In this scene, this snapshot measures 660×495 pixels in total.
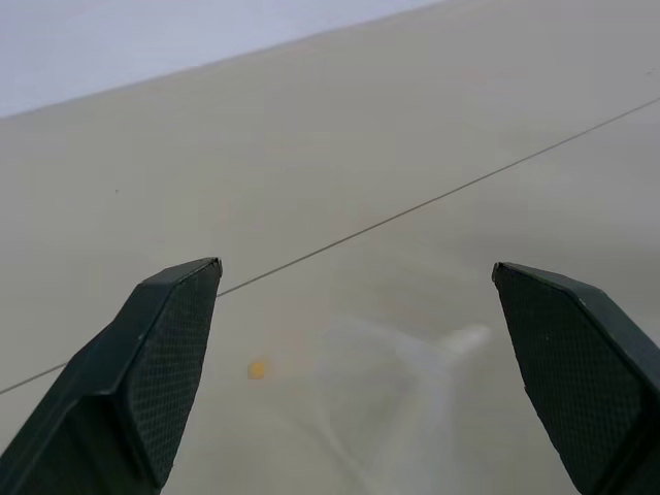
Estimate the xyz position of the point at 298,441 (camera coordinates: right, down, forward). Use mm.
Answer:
(-11, 70, 146)

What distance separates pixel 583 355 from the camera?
67mm

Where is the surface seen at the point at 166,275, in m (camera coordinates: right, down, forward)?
(-0.032, 0.005, 0.080)

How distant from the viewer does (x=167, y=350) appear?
68 millimetres

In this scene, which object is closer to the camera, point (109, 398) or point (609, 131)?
point (109, 398)

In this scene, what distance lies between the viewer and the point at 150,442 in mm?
62

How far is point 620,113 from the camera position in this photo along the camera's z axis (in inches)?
12.43

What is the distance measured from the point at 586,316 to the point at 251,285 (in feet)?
0.564

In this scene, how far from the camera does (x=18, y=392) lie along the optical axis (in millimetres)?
179

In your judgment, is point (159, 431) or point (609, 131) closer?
point (159, 431)

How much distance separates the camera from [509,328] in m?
0.093

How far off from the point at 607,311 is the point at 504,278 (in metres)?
0.030

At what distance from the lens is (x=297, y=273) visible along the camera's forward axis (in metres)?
0.220

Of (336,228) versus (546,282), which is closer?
(546,282)

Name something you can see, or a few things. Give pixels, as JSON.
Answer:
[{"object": "funnel", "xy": [411, 361]}]

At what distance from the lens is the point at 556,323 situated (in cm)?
7.4

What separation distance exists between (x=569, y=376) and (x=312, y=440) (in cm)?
10.2

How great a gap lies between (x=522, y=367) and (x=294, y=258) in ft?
0.509
